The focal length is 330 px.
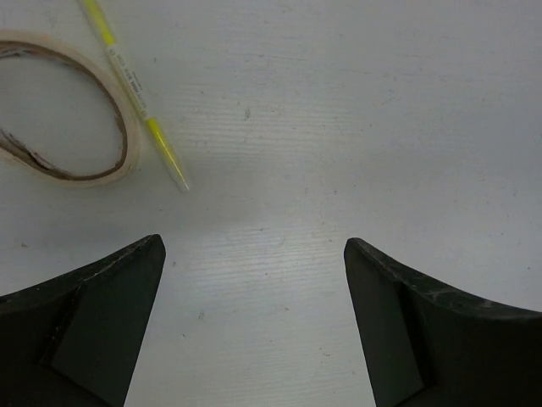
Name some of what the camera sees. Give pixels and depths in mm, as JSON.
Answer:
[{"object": "thin yellow pen", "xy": [135, 93], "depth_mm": 210}]

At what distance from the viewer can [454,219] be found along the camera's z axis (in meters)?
0.291

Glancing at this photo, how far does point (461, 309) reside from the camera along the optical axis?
6.8 centimetres

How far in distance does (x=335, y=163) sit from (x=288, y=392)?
191 mm

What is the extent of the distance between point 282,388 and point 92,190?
0.212 m

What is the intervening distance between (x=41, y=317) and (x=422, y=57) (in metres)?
0.295

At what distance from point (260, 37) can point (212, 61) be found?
0.125ft

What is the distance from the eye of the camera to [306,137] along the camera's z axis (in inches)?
9.76

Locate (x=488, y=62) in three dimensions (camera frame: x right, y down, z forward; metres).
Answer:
(0.189, -0.122, 0.278)

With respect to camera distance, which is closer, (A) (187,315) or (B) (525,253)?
(A) (187,315)

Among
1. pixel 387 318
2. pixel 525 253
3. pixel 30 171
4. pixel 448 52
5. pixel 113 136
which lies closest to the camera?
pixel 387 318

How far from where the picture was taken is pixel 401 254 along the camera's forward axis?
0.282 m

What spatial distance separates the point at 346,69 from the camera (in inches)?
9.78

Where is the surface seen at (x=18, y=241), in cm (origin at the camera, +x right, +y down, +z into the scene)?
(-15.8, 2.2, 21.1)

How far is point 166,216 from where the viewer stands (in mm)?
231

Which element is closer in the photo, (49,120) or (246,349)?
(49,120)

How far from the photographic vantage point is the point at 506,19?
276mm

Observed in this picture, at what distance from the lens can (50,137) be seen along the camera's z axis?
0.207 metres
